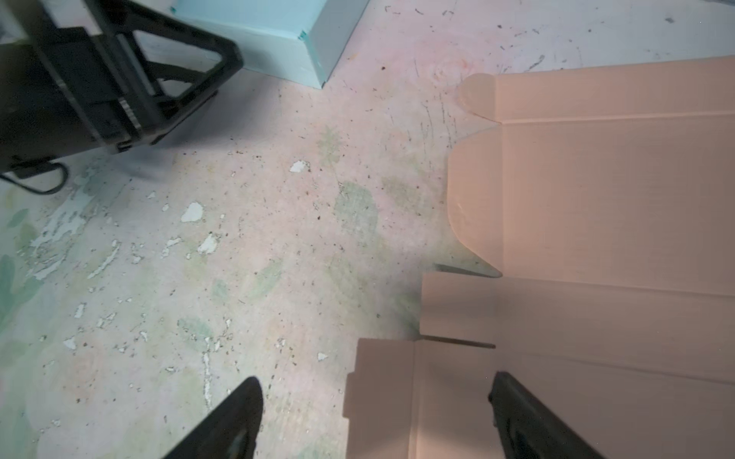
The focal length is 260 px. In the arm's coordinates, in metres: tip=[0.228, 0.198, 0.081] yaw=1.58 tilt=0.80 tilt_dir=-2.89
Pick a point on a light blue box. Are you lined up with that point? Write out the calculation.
Light blue box: pixel (289, 35)
Where the gripper would land if lowered vertically: (399, 362)
Error right in the image ≈ -0.070 m
Error up in the image ≈ 0.223 m
Image right, in the arm's axes = (cos(yaw), sin(yaw)) = (cos(1.58), sin(1.58)) = (-0.009, 1.000)
Image up, in the arm's axes = (-sin(yaw), cos(yaw)) = (-1.000, -0.009)
Move = error right × image right + error up × image up = -0.070 × (-0.009, 1.000) + 0.223 × (-1.000, -0.009) = (-0.222, -0.072) m
New position = tip + move = (0.228, 0.198) + (-0.222, -0.072) = (0.006, 0.126) m
Length of the move = √((-0.222)² + (-0.072)²) = 0.233 m
Lined up (within 0.02 m)? 0.233 ≥ 0.02, so no
